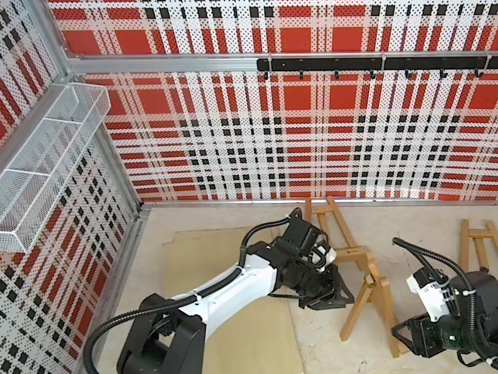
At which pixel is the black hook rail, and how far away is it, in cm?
(300, 63), 89.8 cm
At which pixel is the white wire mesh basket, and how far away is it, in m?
(6, 217), 0.695 m
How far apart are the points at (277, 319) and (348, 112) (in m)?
0.560
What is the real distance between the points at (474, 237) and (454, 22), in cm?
55.6
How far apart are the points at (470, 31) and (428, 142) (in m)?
0.306
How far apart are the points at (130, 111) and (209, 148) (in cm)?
21.7
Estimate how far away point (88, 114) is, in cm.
82.8
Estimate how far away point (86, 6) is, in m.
0.834
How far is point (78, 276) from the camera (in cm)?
98.9
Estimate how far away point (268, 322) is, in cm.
95.0
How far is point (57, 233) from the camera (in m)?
0.901
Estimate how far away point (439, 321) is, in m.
0.680
